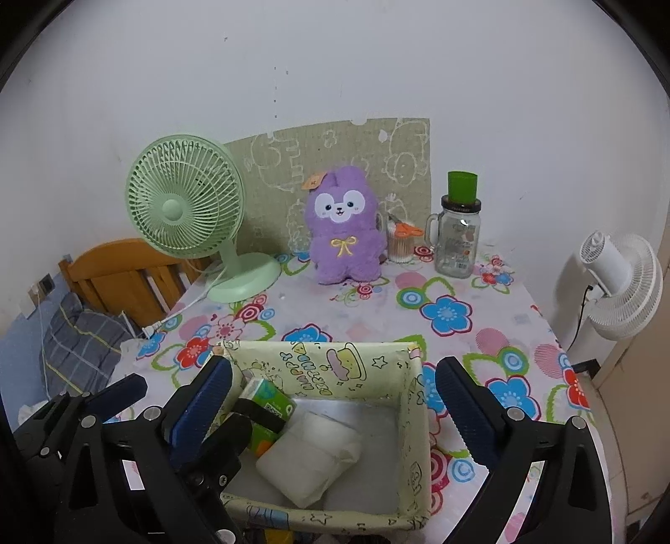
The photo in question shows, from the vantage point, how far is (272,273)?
0.511m

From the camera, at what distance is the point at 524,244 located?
51.0cm

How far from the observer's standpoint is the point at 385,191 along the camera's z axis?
0.498 meters

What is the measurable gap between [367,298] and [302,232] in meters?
0.241

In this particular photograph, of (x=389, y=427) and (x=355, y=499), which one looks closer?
(x=355, y=499)

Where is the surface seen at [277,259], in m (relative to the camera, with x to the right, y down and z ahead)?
(-0.126, -0.063, 0.580)

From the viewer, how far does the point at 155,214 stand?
323 mm

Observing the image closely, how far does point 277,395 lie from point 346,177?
390mm

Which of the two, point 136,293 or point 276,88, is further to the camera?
point 136,293

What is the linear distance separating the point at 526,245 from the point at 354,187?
0.460 meters

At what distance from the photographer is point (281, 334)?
0.380 m

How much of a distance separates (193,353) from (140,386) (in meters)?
0.248

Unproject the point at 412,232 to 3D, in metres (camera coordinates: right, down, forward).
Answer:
(0.138, -0.094, 0.427)

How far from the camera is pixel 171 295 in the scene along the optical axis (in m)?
0.688

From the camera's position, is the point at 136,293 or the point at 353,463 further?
the point at 136,293

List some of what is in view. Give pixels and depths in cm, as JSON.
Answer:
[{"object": "yellow box", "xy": [413, 414], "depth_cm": 16.6}, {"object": "white soft pack", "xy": [312, 456], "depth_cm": 19.0}, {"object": "green tissue pack", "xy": [268, 401], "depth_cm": 23.1}, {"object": "purple plush", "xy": [346, 228], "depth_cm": 43.2}]

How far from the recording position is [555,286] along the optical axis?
556mm

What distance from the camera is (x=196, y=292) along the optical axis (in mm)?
513
